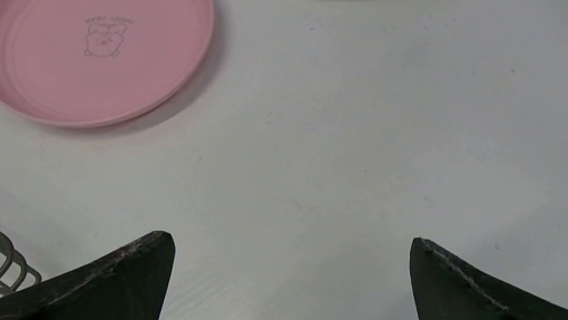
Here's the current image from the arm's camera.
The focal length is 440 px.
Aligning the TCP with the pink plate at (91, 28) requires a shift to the left.
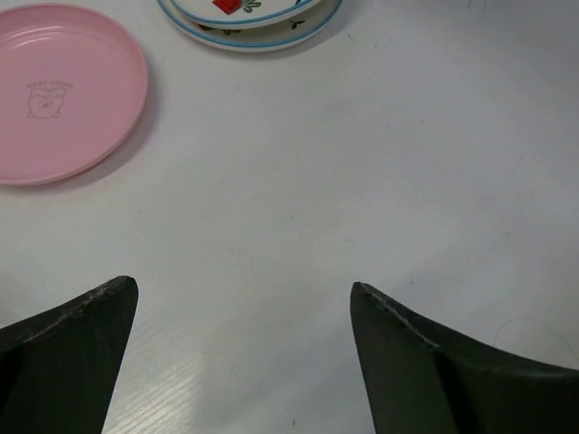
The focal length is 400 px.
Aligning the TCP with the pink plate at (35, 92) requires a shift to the left.
